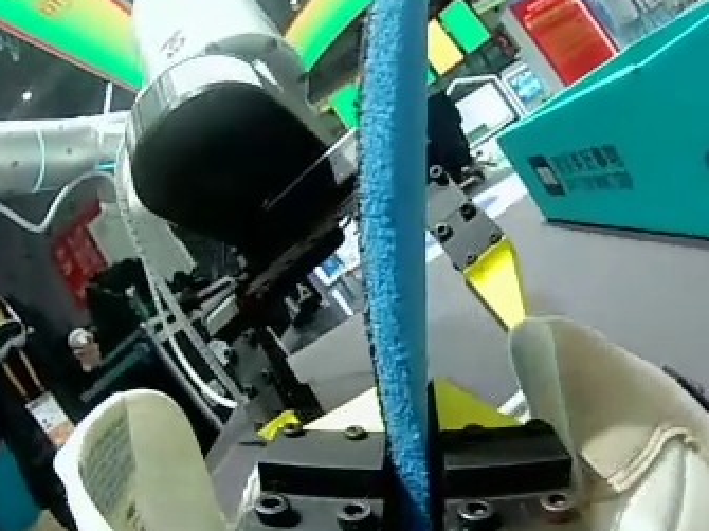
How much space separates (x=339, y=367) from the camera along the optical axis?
2.097ft

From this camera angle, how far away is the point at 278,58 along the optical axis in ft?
0.77

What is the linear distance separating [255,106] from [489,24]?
839.9 cm

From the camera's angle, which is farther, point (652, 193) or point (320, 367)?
point (320, 367)

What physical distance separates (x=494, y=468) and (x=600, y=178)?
1.219 ft

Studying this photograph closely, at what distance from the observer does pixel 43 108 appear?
574.5cm

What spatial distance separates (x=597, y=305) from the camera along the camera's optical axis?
308mm

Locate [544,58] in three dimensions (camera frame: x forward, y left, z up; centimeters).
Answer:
(649.5, -316.0, 348.8)

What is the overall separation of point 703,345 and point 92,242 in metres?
6.15

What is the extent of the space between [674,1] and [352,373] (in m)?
8.00

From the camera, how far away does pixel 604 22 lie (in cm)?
593.6

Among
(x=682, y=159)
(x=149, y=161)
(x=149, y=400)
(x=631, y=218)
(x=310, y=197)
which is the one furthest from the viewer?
(x=631, y=218)

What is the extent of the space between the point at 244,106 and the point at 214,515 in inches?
5.84

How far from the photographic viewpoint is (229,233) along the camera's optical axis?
0.20 meters

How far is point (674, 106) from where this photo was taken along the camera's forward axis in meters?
0.23

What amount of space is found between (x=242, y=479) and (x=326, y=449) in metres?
0.45

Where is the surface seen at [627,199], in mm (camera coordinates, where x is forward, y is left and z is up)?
(338, -238, 54)

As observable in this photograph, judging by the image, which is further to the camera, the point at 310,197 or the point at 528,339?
the point at 310,197

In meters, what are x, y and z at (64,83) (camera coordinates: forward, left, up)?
(5.638, 4.739, 2.685)

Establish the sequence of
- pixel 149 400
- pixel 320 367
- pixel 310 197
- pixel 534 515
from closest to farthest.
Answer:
pixel 534 515, pixel 149 400, pixel 310 197, pixel 320 367

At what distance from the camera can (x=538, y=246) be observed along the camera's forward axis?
532mm

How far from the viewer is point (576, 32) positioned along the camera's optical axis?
19.906ft

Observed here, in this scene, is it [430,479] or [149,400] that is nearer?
[430,479]
